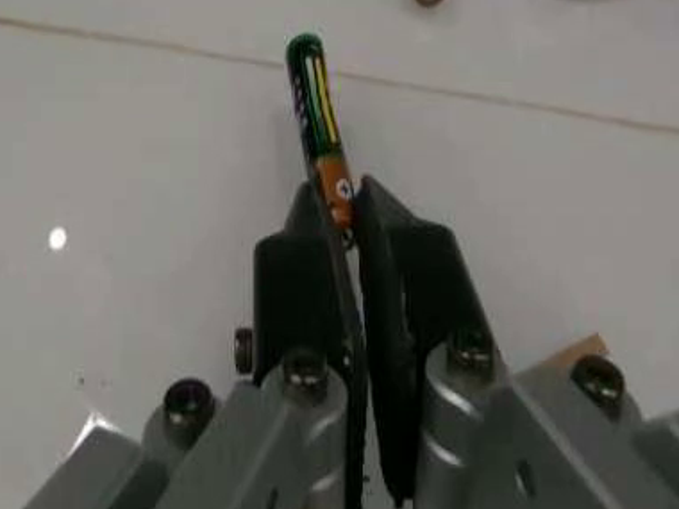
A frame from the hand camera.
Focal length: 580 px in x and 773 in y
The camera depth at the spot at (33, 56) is 16.8 centimetres.
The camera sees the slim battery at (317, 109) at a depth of 13.9 centimetres.
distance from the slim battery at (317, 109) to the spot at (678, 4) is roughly 11.0 centimetres
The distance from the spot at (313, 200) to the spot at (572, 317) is 5.9 centimetres.
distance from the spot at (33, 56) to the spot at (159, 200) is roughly 6.5 centimetres
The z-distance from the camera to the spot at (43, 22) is 17.4 centimetres.
